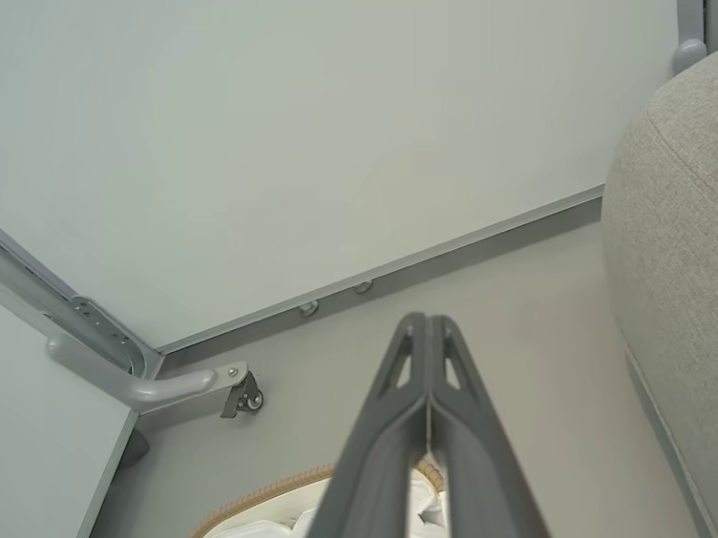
Prompt: Work out which of the surface at (203, 254) and the surface at (411, 97) is closer to the camera. Tell me briefly.
Response: The surface at (411, 97), it seems.

Prompt: How far back from the lens is the surface at (168, 263) (cm)? Roughly is fine. Tell me briefly.
Response: I'd estimate 77 cm.

Prompt: Next, the distance between the surface at (411, 97) and the surface at (670, 477). (Unit: cm) Roughly is fine. Tell me briefly.
Response: Just about 51 cm.

Prompt: I want to know how far the surface at (8, 389) is from the camera. (Unit: cm) Roughly is fine. Tell me briefly.
Response: The camera is 63 cm from the surface at (8, 389).

Prompt: For this image, determine the depth of the surface at (142, 437). (Unit: cm) Roughly is fine. Tell me briefly.
Response: 84 cm from the camera.

Prompt: What's the camera depth reading for the surface at (659, 208) (cm)? Roughly is fine. Tell me briefly.
Response: Roughly 27 cm.

